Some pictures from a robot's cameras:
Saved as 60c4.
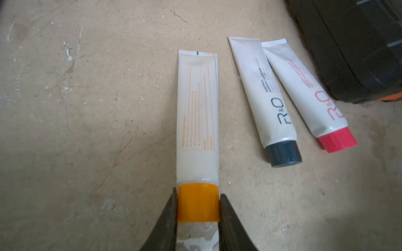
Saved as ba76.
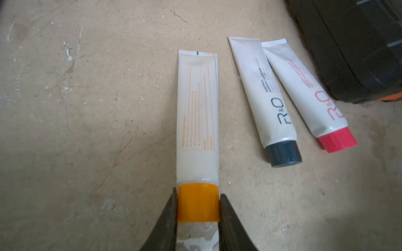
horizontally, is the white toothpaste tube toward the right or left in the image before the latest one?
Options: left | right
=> right
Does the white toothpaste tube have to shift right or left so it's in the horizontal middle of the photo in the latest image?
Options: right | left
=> left
